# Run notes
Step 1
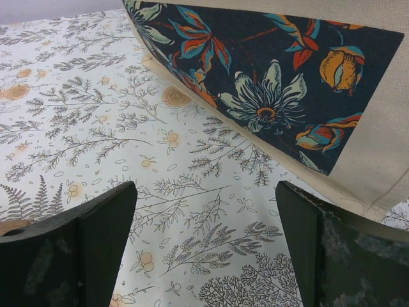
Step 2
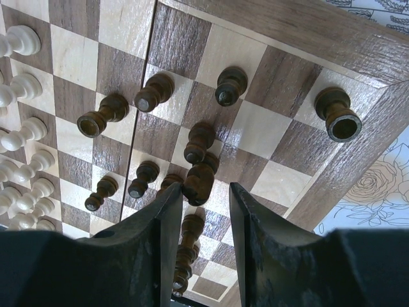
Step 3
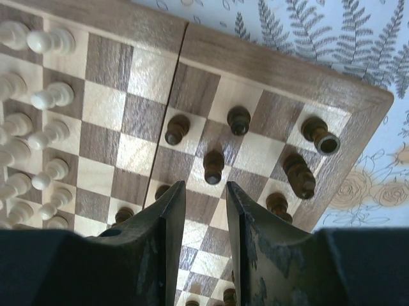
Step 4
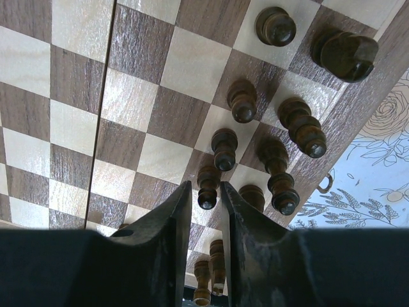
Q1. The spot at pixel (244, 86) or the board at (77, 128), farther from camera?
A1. My answer is the board at (77, 128).

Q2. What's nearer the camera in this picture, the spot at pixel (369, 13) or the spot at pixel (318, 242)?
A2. Pretty sure it's the spot at pixel (318, 242).

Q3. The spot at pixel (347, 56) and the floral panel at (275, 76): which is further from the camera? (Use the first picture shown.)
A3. That would be the floral panel at (275, 76).

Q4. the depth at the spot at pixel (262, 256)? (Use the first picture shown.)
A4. It's roughly 21.6 cm from the lens.

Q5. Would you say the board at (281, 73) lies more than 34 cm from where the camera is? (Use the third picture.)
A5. Nope

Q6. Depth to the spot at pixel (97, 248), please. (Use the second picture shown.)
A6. 4.3 cm from the camera.

